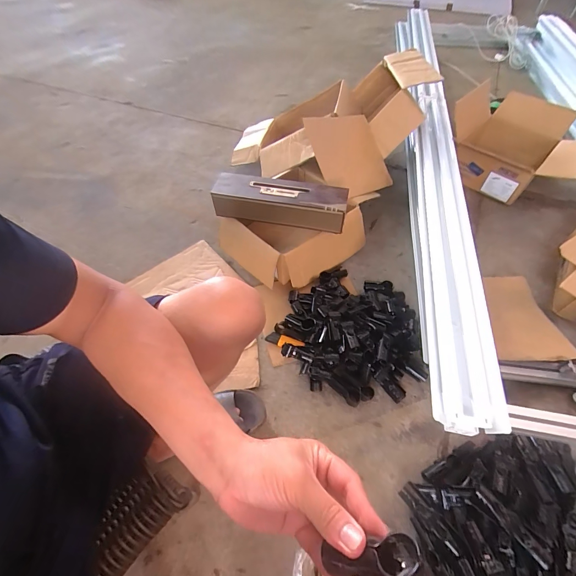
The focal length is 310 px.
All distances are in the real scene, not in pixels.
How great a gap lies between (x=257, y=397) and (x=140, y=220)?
2.796 ft

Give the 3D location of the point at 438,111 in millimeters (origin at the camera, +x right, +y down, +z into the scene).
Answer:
(678, -798, 1369)

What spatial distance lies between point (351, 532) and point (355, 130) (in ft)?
3.625

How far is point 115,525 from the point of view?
462 mm

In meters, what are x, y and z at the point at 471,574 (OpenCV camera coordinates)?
(0.311, 0.483, 0.529)

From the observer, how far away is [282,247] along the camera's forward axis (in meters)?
1.056

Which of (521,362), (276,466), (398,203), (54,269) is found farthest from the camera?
(398,203)

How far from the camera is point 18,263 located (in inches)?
10.97

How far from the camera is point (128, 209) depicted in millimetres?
1259

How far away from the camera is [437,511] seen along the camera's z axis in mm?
595

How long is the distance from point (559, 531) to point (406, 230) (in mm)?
802

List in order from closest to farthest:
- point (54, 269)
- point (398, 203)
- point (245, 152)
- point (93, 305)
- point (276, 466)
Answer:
point (276, 466)
point (54, 269)
point (93, 305)
point (398, 203)
point (245, 152)

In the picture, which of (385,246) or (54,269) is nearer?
(54,269)

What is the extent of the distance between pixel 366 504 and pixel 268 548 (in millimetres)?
481

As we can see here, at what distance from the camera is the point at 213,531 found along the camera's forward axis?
1.990 feet

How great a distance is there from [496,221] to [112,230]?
1439 mm

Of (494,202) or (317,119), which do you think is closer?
(317,119)

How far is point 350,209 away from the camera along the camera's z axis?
98.8 centimetres

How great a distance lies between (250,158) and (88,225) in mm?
688

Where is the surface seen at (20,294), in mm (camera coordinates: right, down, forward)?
(-244, 5, 286)

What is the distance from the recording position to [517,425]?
586 millimetres

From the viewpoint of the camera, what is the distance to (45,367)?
0.443m
